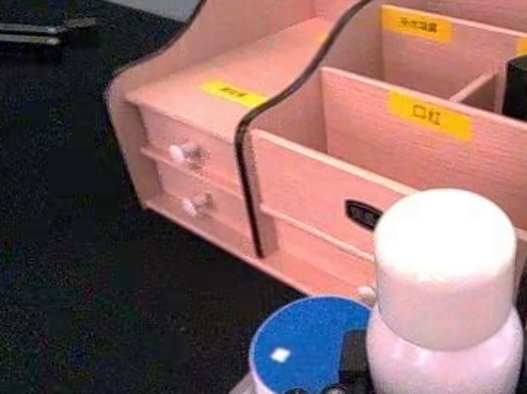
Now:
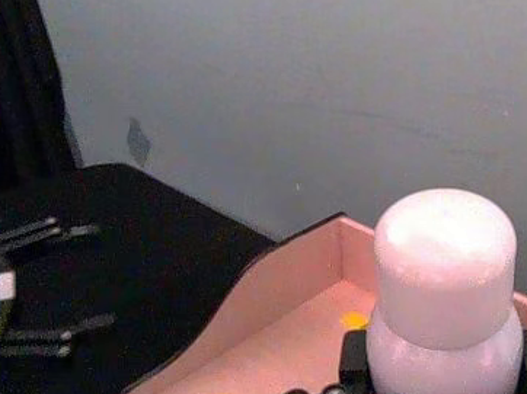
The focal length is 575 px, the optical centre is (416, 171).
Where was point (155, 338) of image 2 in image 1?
hidden
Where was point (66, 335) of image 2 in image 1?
[52, 30]
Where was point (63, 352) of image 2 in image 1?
[53, 42]
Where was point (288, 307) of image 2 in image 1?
[265, 31]
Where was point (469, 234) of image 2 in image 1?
moved
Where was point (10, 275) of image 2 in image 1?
out of view
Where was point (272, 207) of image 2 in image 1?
hidden
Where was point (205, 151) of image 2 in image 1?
out of view
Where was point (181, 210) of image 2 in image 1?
[139, 20]
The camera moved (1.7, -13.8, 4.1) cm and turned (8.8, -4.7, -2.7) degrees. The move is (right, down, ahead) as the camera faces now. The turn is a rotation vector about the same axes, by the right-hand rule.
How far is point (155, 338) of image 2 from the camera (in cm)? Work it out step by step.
Same point in image 1: hidden, so can't triangulate
Depth by eye ≈ 50.2 cm
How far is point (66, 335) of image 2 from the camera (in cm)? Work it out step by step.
Same point in image 1: (52, 30)
Lens distortion: small
Corrected for the turn = (52, 30) rotated by (-8.8, 4.7, 2.7) degrees = (128, 111)
Disparity in y = 111 − 335 = -224 px
Pixels from centre = 111 − 171 = -60 px
Depth = (focal length × move down − pixels from centre × move ahead) / disparity = (575 × (-13.8) − (-60) × 4.1) / (-224) = (-7935 − (-246)) / (-224) = -7689 / (-224) = 34.3 cm
